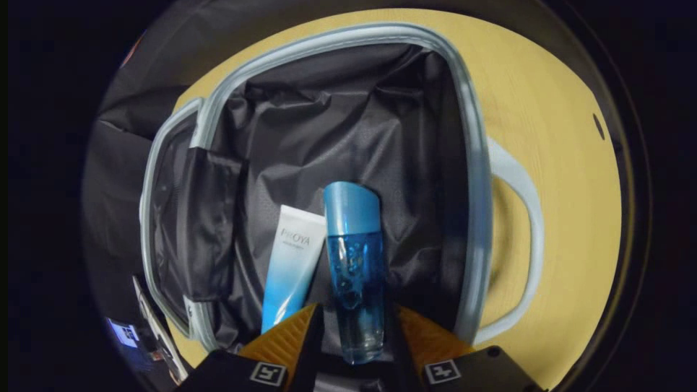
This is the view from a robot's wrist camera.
Give me the depth of the blue bottle at (355, 273). A rough figure will do. -> Relative to the camera, the blue bottle at (355, 273) sits at a depth of 13 cm.
From the camera, how far is point (400, 367)? A rough figure will do. -> Point (400, 367) has a depth from the camera of 6 cm.
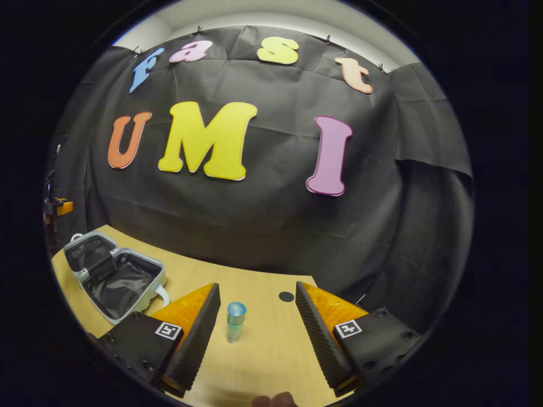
Give me the depth of the suitcase at (113, 274). A rough figure will do. -> Relative to the camera, the suitcase at (113, 274) sits at a depth of 35 cm.
From the camera, how far is the black cloth wall at (257, 226)? A rough figure will do. -> The black cloth wall at (257, 226) has a depth from the camera of 59 cm.
